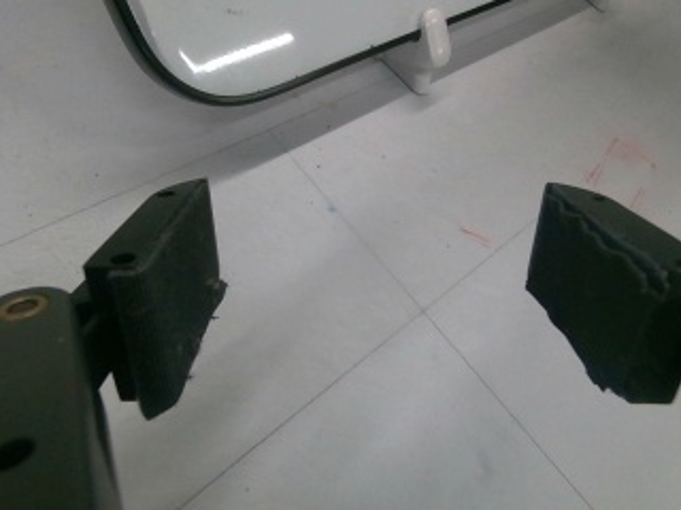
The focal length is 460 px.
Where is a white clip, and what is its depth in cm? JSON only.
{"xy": [413, 58], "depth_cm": 20.2}
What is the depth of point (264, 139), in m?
0.182
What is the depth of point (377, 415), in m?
0.141
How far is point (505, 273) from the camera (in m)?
0.178
